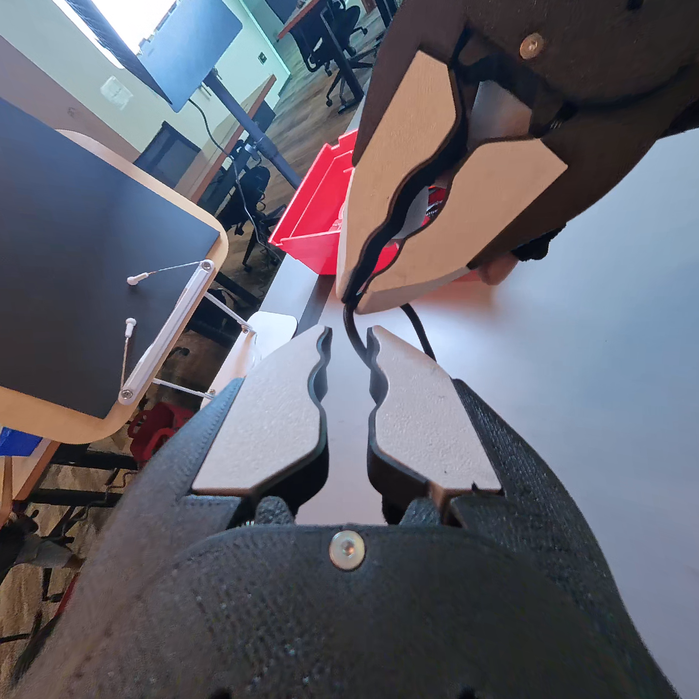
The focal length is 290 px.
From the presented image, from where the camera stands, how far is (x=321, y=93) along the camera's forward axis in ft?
12.028

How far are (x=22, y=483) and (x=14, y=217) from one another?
4.477 ft

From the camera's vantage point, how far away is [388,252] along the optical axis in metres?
0.372

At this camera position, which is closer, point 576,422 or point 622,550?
point 622,550

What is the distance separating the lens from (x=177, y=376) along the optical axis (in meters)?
2.438

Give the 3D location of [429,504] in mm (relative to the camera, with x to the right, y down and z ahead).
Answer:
(16, 32, 60)

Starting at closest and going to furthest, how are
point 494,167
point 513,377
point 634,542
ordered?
point 494,167 < point 634,542 < point 513,377

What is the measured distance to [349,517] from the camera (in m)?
0.296

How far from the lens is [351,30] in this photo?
2.717 m

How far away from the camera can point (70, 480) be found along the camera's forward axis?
2.836m

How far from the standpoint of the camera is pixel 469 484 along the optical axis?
0.211ft

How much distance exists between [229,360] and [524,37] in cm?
57.0

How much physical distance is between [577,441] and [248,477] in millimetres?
249

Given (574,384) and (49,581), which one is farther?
(49,581)

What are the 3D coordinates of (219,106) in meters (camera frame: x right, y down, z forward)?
(-1.941, -3.629, 4.386)

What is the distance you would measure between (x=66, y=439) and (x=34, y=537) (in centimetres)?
208.9

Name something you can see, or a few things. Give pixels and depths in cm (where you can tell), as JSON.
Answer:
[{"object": "red bin", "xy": [314, 226]}, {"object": "grey table", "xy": [567, 378], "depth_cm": 24.0}]

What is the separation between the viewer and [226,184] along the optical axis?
1703mm
